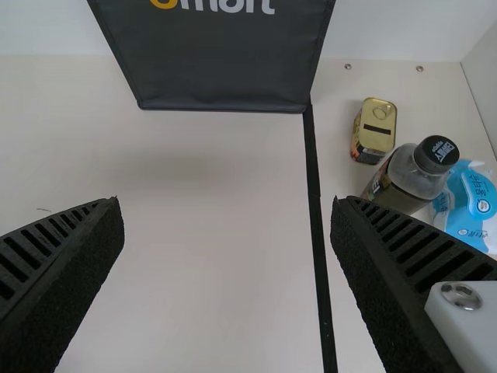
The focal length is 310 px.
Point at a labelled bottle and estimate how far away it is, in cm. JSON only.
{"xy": [409, 180], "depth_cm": 34.2}
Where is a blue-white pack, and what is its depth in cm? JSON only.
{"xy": [463, 211], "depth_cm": 40.7}
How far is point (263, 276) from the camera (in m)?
0.422
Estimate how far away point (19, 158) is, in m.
0.491
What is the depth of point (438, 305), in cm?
6.1
